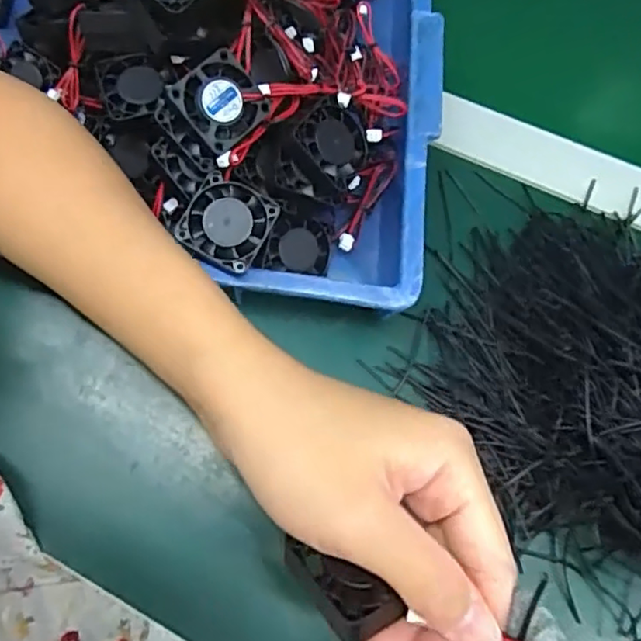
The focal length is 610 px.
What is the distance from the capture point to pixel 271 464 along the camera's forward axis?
0.21m

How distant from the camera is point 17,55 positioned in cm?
33.8

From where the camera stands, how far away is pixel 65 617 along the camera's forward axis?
338 millimetres

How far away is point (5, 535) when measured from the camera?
28.6 cm

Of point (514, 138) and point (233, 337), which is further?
point (514, 138)

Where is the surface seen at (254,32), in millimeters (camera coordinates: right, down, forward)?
(-35, -152, 300)

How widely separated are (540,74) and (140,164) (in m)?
0.37

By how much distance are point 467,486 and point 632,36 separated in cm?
42.6

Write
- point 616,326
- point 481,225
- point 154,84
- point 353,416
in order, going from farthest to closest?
point 481,225 > point 616,326 > point 154,84 > point 353,416

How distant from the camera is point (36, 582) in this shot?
32.3cm

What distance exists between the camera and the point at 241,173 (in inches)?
11.71

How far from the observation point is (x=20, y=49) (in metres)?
0.34

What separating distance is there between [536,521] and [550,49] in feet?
1.21

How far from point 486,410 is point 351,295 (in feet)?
0.30

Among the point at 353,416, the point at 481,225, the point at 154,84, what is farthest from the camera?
the point at 481,225

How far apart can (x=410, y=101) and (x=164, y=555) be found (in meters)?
0.27

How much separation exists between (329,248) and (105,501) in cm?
17.3

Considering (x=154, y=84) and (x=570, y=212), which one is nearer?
(x=154, y=84)

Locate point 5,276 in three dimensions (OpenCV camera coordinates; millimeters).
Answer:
(-179, -26, 329)

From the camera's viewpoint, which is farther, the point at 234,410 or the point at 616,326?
the point at 616,326

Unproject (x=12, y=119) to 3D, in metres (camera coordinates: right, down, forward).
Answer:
(-0.143, -0.093, 0.257)

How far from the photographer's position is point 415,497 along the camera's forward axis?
0.22 metres

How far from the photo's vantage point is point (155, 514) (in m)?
0.31
